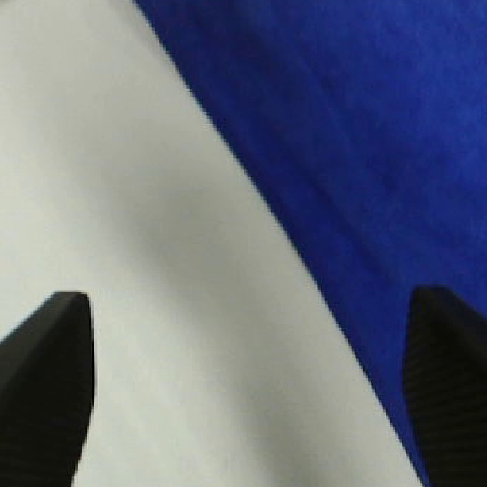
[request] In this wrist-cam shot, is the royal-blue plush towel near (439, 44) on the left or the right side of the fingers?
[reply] right
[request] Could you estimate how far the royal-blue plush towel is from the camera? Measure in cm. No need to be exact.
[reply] 30cm
